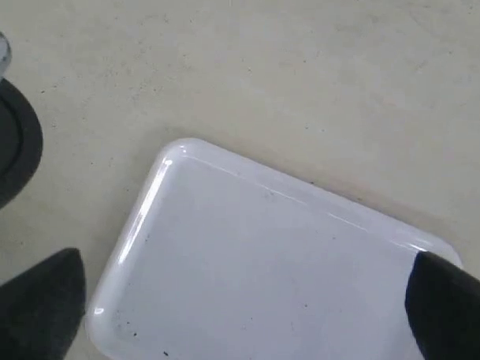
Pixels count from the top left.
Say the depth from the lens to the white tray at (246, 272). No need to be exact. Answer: 321 mm
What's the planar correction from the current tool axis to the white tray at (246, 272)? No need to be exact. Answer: left: 1 mm, down: 117 mm
